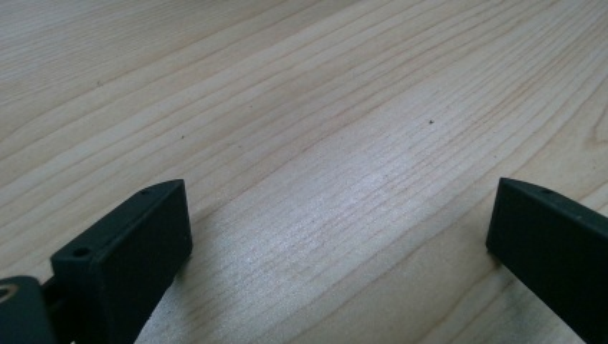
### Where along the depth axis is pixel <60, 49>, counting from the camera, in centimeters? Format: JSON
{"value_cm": 15}

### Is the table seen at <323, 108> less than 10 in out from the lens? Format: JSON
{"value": true}

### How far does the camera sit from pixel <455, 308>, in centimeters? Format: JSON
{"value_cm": 9}

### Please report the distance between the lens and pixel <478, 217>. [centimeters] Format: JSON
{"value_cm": 10}

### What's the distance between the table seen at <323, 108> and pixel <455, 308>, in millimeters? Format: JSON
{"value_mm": 84}

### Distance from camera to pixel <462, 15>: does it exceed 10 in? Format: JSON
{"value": false}

